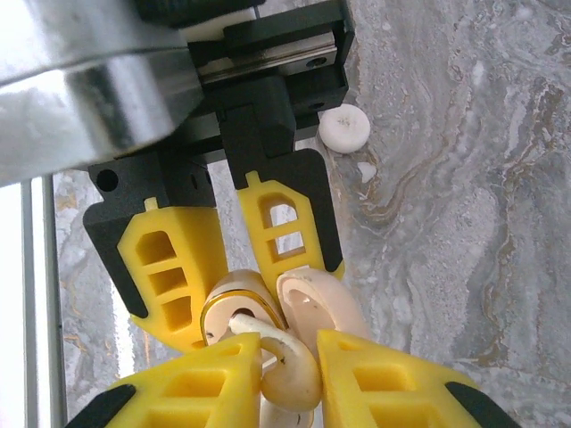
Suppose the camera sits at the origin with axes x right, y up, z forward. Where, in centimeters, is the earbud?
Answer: (0.1, -4.1, 8.5)
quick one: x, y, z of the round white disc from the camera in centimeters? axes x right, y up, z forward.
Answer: (5.4, 8.1, 32.8)
